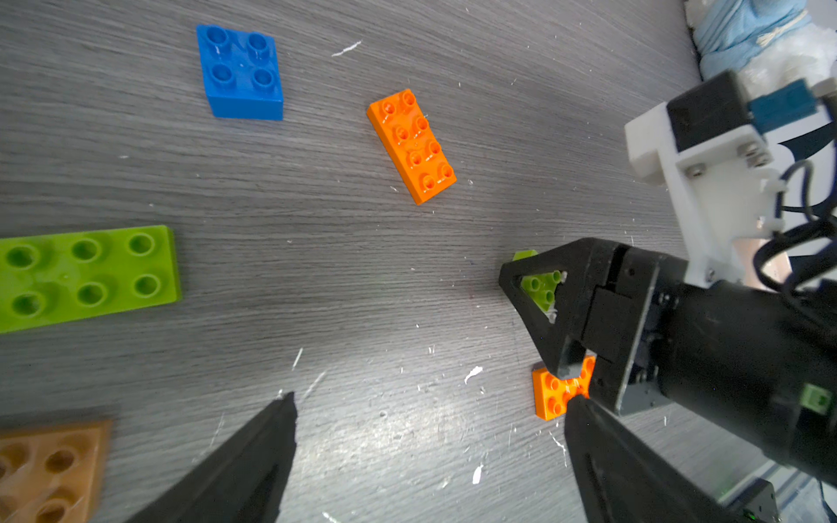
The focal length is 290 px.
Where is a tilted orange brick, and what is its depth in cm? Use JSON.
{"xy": [413, 144], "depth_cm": 18.5}
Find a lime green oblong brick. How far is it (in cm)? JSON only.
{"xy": [86, 276], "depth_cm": 11.2}
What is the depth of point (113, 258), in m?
0.116
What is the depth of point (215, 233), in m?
0.141
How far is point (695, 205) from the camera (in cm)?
12.7
